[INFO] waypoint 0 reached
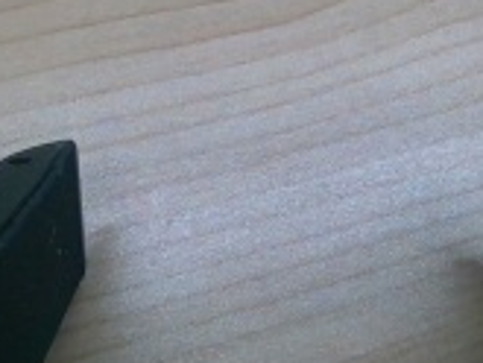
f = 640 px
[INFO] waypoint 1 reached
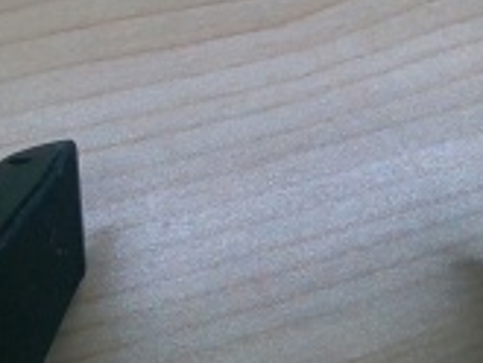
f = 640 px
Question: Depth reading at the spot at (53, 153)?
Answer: Around 8.5 centimetres

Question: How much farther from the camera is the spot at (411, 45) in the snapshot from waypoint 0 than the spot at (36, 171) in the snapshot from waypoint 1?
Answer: 5.0 centimetres

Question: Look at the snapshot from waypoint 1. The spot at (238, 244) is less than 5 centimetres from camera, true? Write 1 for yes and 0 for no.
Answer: 0

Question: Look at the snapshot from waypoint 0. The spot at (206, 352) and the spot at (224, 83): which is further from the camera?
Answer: The spot at (224, 83)

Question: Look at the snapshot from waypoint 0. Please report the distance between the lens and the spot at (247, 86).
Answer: Around 12.6 centimetres

